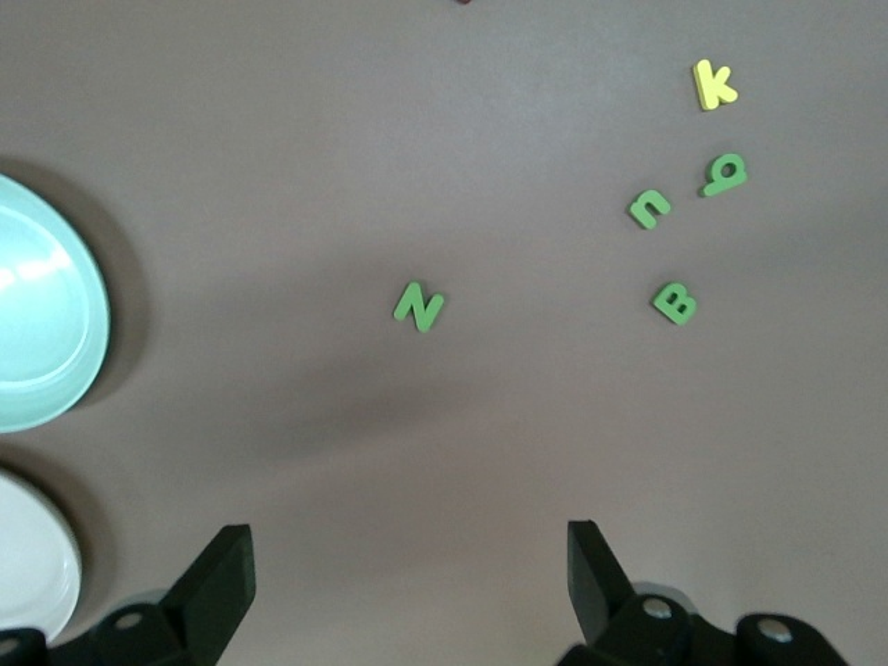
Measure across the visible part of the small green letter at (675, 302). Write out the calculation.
Physical span ≈ 3.3 cm
Opposite edges: (661, 288), (690, 317)
Span in pixels = √((690 - 661)² + (317 - 288)²) = 41 px
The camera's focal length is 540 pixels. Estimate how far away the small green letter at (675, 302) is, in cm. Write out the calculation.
Depth = focal length × physical span / span in pixels = 540 × 3.3 / 41 = 43.5 cm
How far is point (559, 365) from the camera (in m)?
0.431
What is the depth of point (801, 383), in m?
0.441
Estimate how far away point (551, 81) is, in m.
0.374
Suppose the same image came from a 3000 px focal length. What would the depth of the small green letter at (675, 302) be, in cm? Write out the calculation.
Depth = focal length × physical span / span in pixels = 3000 × 3.3 / 41 = 241.5 cm
